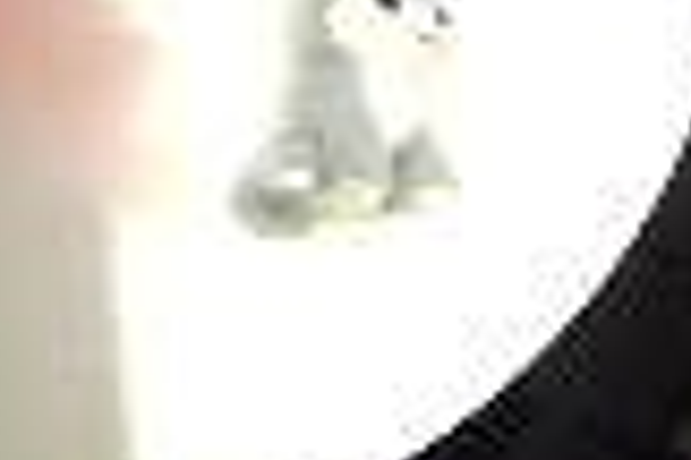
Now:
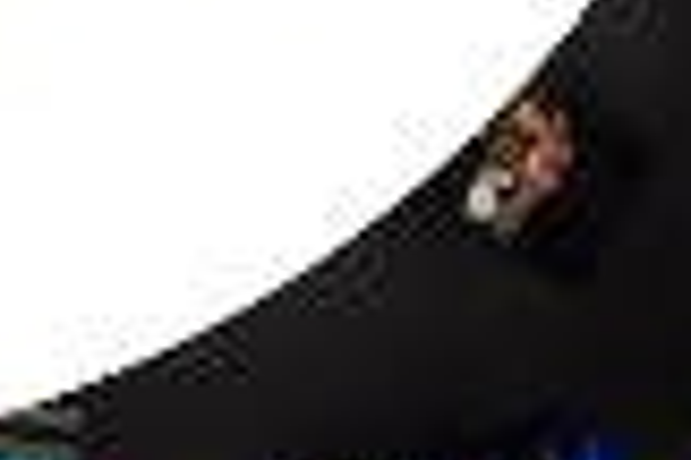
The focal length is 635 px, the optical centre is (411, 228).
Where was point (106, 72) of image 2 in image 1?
[210, 337]
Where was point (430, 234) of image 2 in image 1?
hidden
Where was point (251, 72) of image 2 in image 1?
[313, 361]
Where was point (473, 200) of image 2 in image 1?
hidden
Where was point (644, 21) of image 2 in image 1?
hidden
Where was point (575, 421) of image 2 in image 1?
out of view
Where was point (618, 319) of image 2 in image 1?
out of view
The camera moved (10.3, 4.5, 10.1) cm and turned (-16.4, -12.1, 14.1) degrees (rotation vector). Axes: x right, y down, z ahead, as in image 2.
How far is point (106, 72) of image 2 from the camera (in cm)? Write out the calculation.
Same point in image 1: (210, 337)
Lens distortion: too large to triangulate
Estimated depth ≈ 26.0 cm
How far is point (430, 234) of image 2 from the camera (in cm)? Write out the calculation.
Same point in image 1: hidden, so can't triangulate
Estimated depth ≈ 116.3 cm
